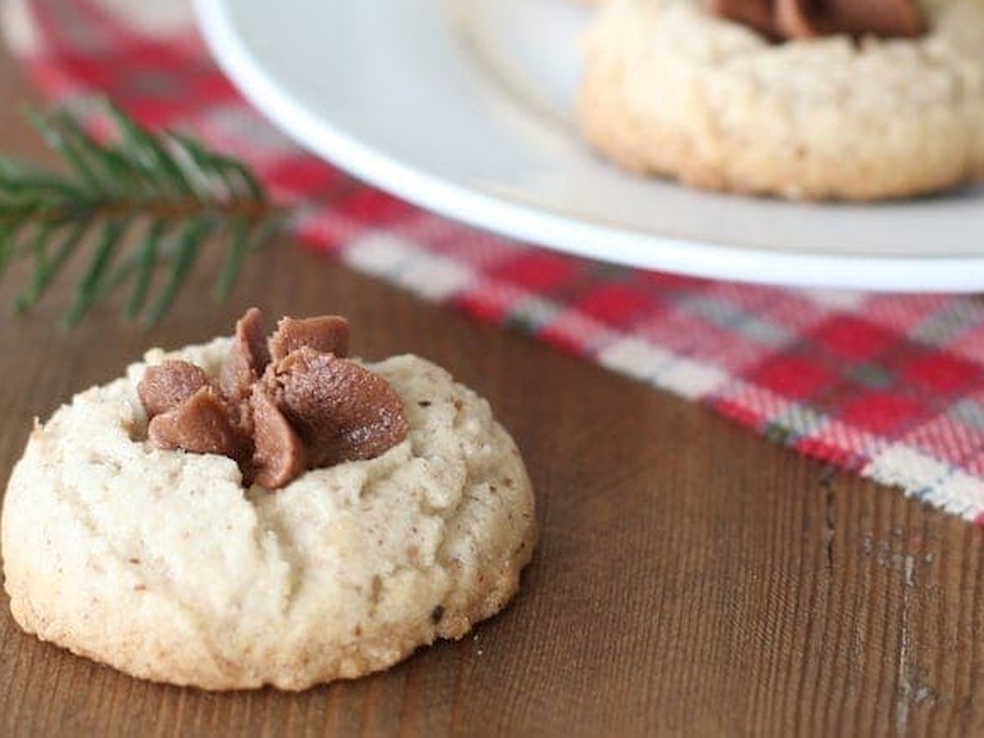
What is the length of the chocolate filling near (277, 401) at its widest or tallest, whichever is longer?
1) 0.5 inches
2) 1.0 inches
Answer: 2)
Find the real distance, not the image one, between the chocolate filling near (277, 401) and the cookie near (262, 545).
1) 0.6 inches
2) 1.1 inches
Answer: 1)
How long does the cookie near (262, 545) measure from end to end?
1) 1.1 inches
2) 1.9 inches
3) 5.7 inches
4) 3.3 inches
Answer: 2)
